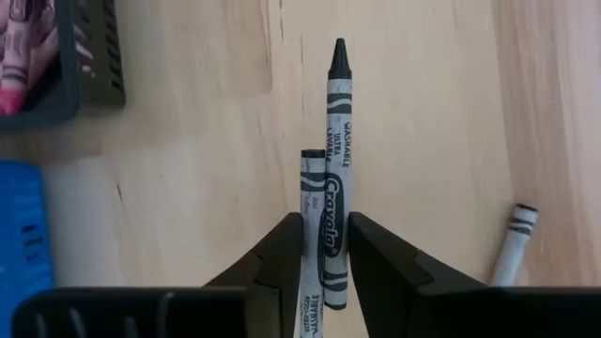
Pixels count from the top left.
sideways and up-down TCP shift to the grey crayon @ 334,178: right 1 millimeter / up 19 millimeters
